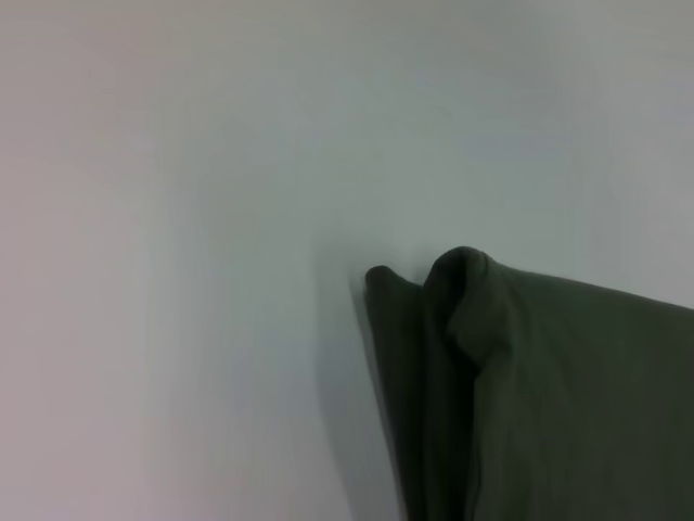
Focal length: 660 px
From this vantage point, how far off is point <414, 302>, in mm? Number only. 258
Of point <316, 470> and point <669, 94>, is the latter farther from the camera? yep
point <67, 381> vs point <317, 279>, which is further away point <317, 279>
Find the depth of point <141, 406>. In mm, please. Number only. 192
